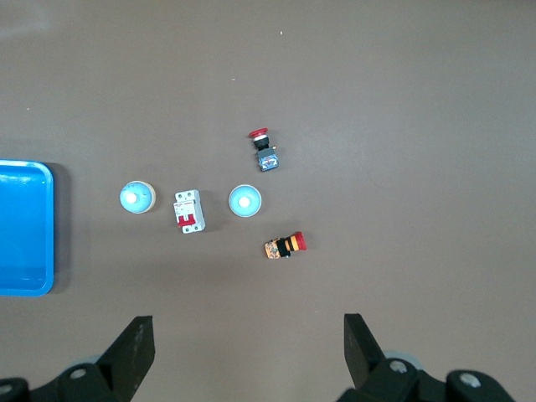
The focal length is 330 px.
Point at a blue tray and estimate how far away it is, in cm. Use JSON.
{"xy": [27, 182], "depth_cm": 63.6}
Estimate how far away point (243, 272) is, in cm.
65.9
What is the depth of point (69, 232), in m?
0.649
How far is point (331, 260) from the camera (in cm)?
65.8
